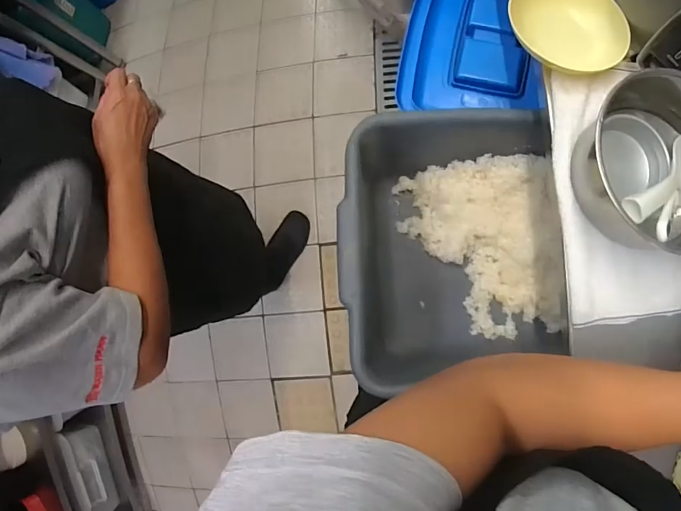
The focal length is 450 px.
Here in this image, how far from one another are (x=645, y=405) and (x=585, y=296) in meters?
0.26

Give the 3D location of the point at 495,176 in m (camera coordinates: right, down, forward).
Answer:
(0.246, -0.132, 0.689)

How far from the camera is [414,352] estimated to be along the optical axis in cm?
72.0

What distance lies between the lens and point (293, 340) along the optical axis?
1.41m

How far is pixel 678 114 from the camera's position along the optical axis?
407mm

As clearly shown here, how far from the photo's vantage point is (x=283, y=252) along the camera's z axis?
1.42 metres

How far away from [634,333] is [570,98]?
301mm

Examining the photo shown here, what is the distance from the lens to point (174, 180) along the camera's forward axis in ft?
2.44

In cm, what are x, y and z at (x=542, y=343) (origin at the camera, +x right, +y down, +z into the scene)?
(34.3, 14.9, 69.6)

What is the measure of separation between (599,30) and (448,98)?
372mm

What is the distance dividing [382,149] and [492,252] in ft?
0.87

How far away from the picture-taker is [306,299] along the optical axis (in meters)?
1.38

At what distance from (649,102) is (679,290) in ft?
0.78

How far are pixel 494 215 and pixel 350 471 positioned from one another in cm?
60.2

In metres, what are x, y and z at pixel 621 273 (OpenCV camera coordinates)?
(0.324, 0.016, 0.446)

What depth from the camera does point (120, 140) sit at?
1.404ft

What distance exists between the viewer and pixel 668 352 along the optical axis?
1.455ft

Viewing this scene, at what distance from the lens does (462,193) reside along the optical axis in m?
0.71
